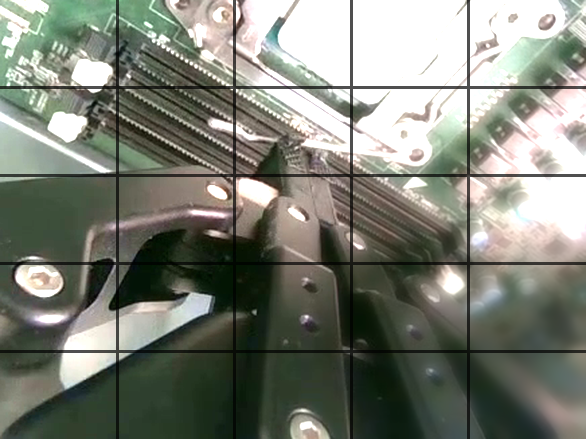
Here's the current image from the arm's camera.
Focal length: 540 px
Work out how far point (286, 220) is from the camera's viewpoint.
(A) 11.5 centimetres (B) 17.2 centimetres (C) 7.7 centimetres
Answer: A
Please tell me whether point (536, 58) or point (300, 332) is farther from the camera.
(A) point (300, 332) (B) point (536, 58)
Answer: B
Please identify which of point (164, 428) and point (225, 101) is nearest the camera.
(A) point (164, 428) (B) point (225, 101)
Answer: A
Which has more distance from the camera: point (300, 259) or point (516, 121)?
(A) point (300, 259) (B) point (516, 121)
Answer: B
